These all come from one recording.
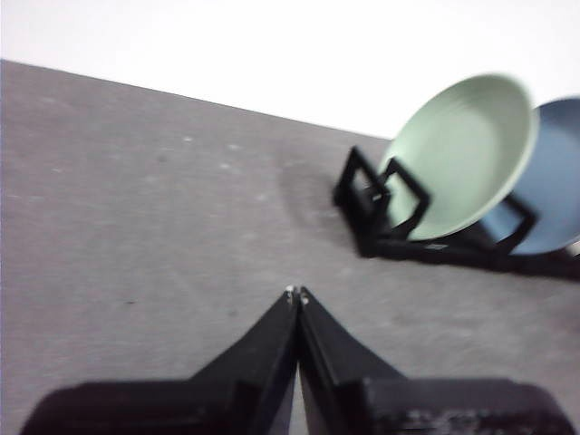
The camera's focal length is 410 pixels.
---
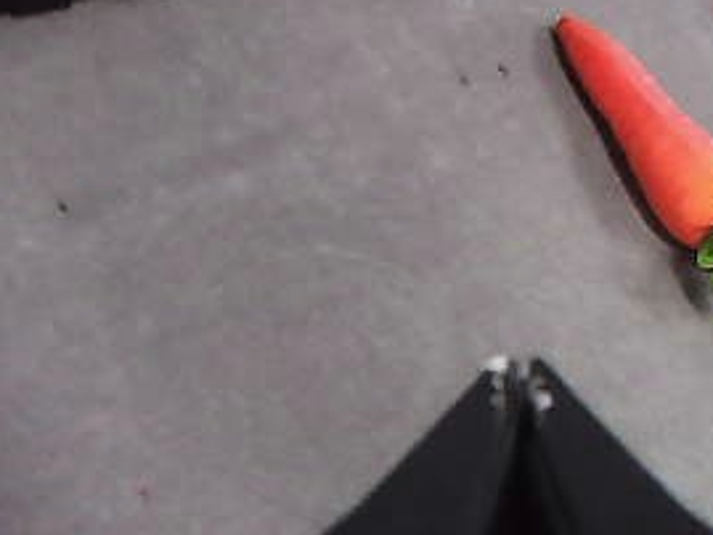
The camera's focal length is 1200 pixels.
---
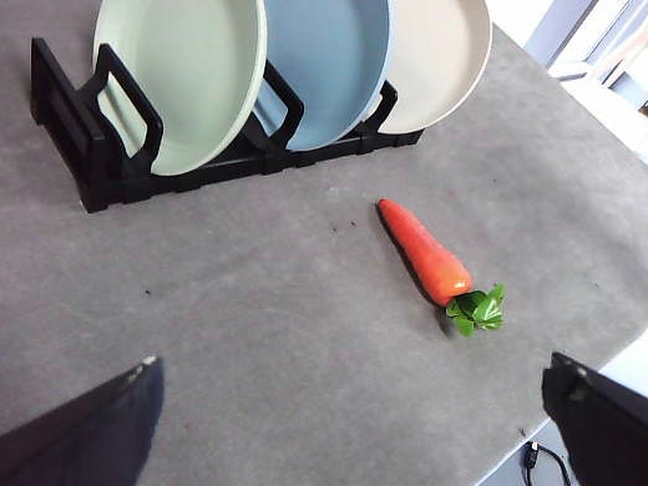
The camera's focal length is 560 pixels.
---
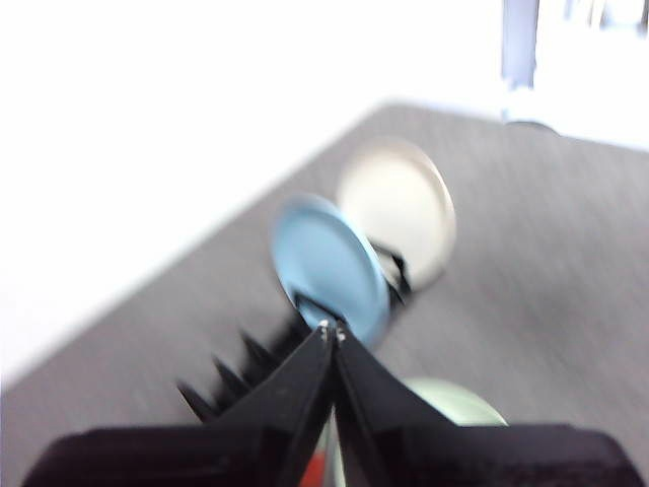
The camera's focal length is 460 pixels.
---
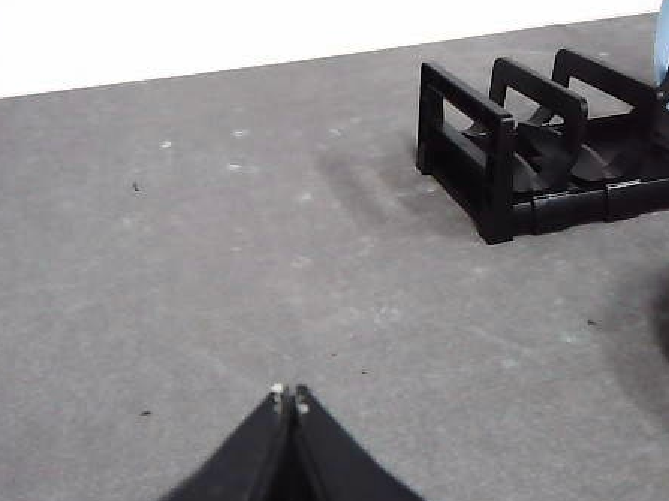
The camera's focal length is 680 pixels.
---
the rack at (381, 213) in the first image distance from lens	411 mm
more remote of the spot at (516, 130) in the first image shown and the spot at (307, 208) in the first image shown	The spot at (307, 208) in the first image shown
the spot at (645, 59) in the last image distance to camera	710 mm
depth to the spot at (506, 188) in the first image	374 mm
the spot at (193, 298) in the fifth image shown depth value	370 mm
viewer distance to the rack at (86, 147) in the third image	435 mm
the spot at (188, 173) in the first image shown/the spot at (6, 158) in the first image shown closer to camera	The spot at (6, 158) in the first image shown
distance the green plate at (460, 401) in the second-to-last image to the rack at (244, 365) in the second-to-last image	283 mm
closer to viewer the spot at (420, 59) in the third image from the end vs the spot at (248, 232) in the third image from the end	The spot at (248, 232) in the third image from the end
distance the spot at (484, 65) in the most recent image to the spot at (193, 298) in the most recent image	470 mm
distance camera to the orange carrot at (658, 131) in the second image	531 mm
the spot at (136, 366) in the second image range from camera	422 mm
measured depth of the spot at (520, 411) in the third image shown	495 mm
